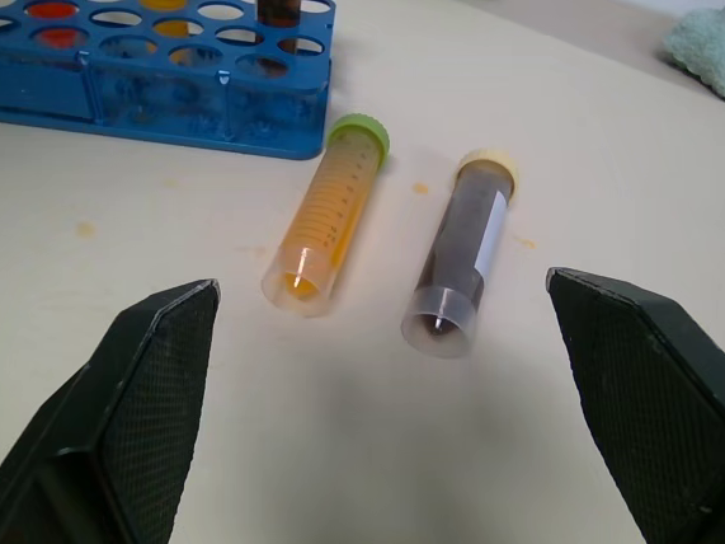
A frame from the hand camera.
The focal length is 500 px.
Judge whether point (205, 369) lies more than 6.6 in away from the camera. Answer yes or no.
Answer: no
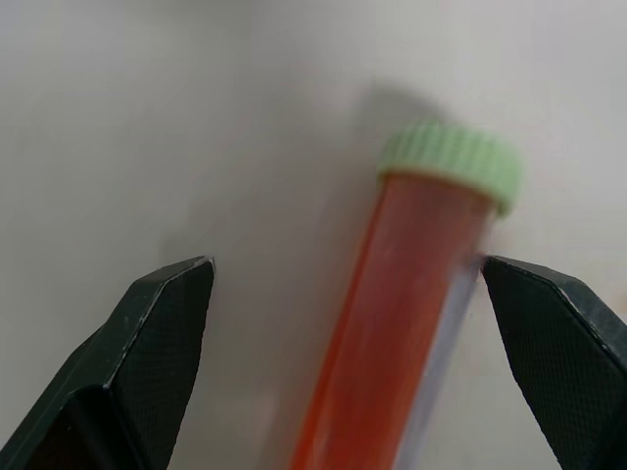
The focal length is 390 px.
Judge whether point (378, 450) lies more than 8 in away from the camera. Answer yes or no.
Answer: no
